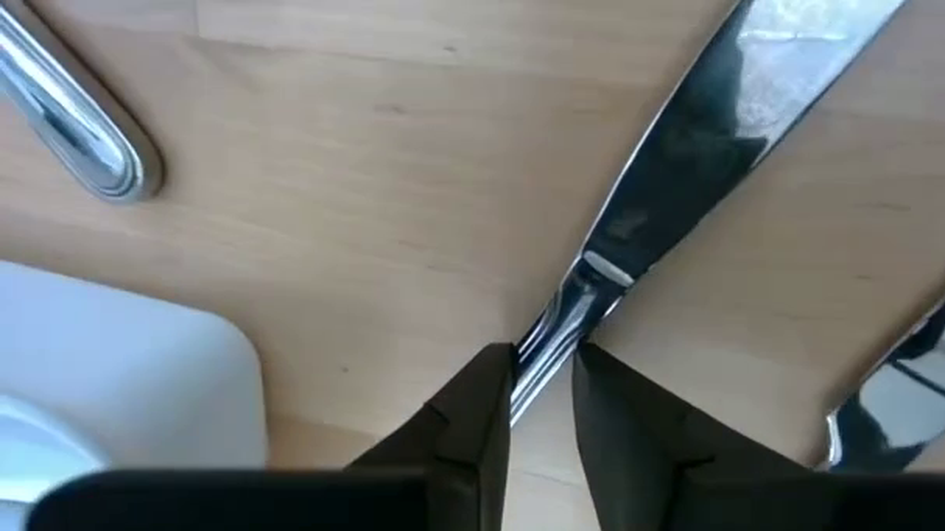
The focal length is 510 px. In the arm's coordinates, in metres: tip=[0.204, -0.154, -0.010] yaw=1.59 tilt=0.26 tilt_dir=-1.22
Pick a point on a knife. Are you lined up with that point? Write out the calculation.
Knife: at (732, 108)
Going straight down, the gripper lands at: (545, 365)
Gap right in the image ≈ 0.028 m
Gap up in the image ≈ 0.054 m
Image right, in the arm's axes = (cos(yaw), sin(yaw)) = (cos(1.59), sin(1.59)) = (-0.019, 1.000)
Image up, in the arm's axes = (-sin(yaw), cos(yaw)) = (-1.000, -0.019)
Move = gap right × image right + gap up × image up = 0.028 × (-0.019, 1.000) + 0.054 × (-1.000, -0.019) = (-0.055, 0.027) m
New position = tip + move = (0.204, -0.154) + (-0.055, 0.027) = (0.149, -0.127) m
Length of the move = √((-0.055)² + 0.027²) = 0.061 m
Lined up (within 0.02 m)? 0.061 ≥ 0.02, so no
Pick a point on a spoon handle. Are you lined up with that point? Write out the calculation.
Spoon handle: at (78, 126)
Going straight down, the gripper lands at: (545, 365)
Gap right in the image ≈ -0.095 m
Gap up in the image ≈ 0.048 m
Image right, in the arm's axes = (cos(yaw), sin(yaw)) = (cos(1.59), sin(1.59)) = (-0.019, 1.000)
Image up, in the arm's axes = (-sin(yaw), cos(yaw)) = (-1.000, -0.019)
Move = gap right × image right + gap up × image up = -0.095 × (-0.019, 1.000) + 0.048 × (-1.000, -0.019) = (-0.046, -0.096) m
New position = tip + move = (0.204, -0.154) + (-0.046, -0.096) = (0.158, -0.250) m
Length of the move = √((-0.046)² + (-0.096)²) = 0.106 m
Lined up (within 0.02 m)? 0.106 ≥ 0.02, so no
